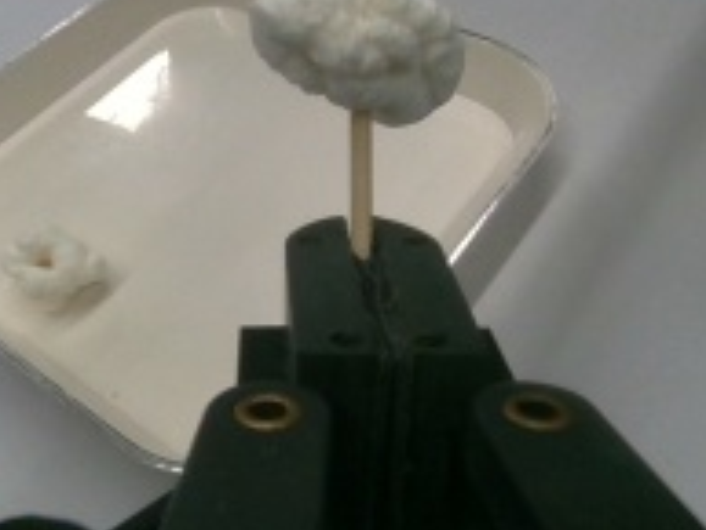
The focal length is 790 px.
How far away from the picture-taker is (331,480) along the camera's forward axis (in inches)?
2.76

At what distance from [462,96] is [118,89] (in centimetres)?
10.8

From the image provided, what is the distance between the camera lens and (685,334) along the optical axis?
0.190m

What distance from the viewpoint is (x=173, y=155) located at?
0.228m

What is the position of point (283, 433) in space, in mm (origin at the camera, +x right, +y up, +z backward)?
(-6, -15, -70)

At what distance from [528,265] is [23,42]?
0.190 metres

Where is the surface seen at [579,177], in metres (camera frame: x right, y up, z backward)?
(0.061, 0.024, -0.221)

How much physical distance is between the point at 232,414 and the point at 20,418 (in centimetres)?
12.8

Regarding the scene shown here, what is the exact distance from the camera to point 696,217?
211 millimetres

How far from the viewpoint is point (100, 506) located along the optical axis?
0.167 m

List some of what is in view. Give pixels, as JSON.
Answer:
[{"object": "thin wooden skewer", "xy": [360, 177]}]

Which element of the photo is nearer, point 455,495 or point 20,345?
point 455,495

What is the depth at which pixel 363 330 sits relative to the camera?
0.085 meters

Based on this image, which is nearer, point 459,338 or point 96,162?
point 459,338

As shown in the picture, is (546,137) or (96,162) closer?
(546,137)

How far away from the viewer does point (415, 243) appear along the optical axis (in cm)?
11.3

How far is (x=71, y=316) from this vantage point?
0.194 meters

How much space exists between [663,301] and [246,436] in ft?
0.495
